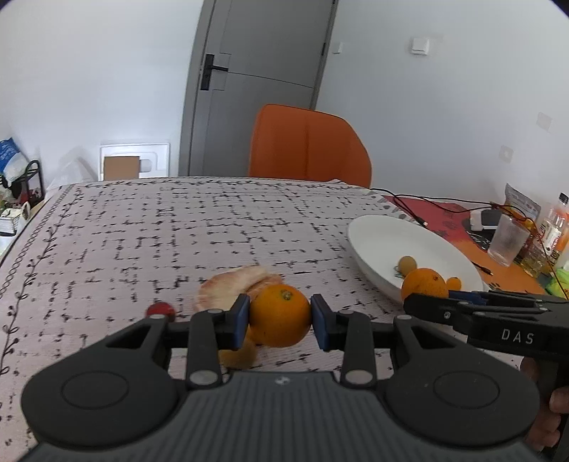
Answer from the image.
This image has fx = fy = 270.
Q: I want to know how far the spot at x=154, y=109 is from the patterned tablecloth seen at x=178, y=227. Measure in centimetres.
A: 142.5 cm
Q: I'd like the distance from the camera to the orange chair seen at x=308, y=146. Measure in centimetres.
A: 85.2 cm
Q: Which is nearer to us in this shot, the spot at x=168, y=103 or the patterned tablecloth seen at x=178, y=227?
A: the patterned tablecloth seen at x=178, y=227
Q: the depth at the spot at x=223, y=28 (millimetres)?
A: 1201 mm
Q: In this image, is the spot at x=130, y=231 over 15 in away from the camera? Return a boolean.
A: false
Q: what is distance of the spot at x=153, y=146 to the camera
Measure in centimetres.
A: 143.2 cm
